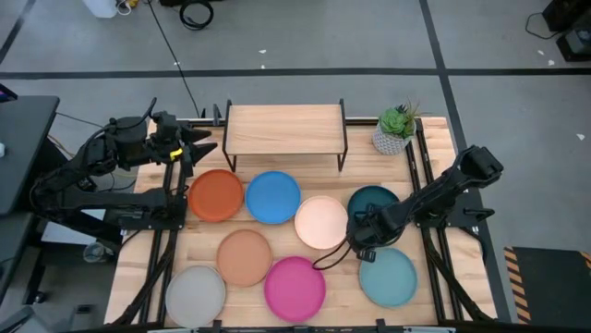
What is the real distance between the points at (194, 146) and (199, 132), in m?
0.08
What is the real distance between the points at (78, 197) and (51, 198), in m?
0.08
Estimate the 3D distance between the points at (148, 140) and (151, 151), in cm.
3.0
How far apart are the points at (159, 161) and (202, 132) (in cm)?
12.8
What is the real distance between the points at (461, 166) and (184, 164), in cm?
66.3
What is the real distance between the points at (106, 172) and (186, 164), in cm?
17.6
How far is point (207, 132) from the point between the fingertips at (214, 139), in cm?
2.8
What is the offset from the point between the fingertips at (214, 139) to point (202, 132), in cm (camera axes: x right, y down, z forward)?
-3.1, -1.7, 0.1
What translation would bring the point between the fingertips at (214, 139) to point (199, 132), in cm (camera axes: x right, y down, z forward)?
-3.9, -1.6, -0.3
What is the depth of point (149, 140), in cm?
67.0
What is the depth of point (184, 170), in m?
0.65
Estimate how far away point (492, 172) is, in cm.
65.7
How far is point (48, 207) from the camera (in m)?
0.71
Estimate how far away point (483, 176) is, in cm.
67.0
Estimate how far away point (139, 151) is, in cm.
62.8
